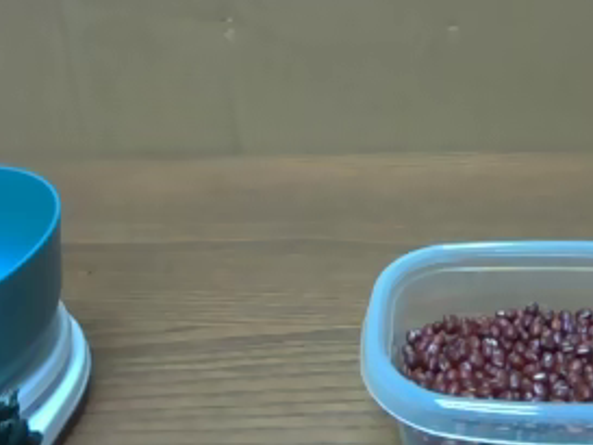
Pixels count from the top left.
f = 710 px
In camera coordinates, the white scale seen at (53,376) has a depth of 14.1 inches.
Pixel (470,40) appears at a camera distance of 22.8 inches.
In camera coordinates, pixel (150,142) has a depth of 26.6 inches.
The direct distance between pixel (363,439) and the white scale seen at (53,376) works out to 6.0 inches.
